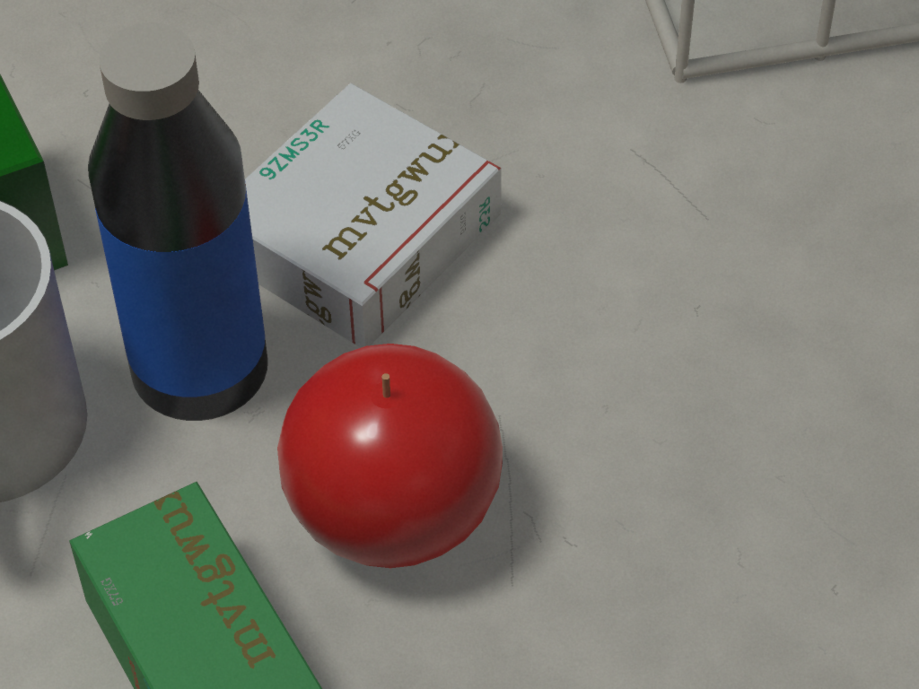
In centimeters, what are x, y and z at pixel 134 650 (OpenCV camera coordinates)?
(-10.3, 9.7, 70.4)

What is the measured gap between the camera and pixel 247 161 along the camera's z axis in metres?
0.885

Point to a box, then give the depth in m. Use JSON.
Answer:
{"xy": [365, 213], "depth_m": 0.830}

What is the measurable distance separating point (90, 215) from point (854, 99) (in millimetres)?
312

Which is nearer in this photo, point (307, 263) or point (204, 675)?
point (204, 675)

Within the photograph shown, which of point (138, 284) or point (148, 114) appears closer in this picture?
point (148, 114)

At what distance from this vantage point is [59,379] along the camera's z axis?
766 mm

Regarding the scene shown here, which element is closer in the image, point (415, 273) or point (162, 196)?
point (162, 196)

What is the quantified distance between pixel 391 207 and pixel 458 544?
0.482 ft

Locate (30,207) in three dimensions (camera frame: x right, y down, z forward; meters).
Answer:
(-0.158, -0.051, 0.818)

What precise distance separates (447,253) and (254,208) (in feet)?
0.246

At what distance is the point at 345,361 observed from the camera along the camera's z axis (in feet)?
2.439

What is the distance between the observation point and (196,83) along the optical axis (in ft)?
2.296

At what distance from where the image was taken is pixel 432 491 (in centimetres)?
72.2

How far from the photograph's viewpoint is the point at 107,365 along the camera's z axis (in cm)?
82.3

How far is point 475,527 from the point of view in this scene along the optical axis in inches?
29.50

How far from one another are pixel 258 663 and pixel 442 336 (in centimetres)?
17.5

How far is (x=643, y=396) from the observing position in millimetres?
813
